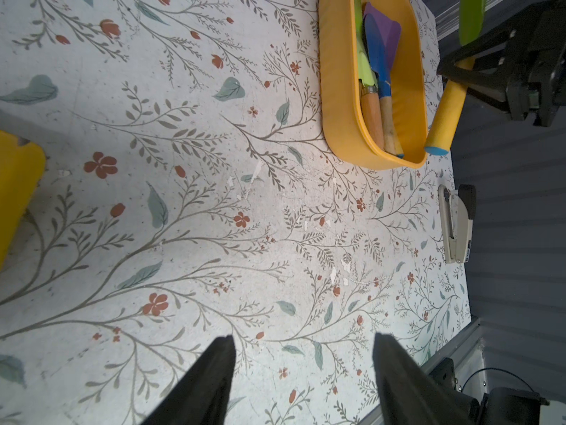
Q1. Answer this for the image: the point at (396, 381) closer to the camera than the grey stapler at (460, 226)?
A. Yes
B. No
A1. A. Yes

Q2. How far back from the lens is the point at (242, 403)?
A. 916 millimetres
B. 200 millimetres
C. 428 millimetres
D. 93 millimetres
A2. B. 200 millimetres

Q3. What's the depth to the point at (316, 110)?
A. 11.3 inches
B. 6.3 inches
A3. A. 11.3 inches

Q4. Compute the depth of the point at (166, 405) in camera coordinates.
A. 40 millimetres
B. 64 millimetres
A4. B. 64 millimetres

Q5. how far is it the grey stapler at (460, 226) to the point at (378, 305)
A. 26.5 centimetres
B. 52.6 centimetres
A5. A. 26.5 centimetres

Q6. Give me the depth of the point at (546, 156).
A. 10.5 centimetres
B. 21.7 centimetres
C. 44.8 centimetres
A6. C. 44.8 centimetres

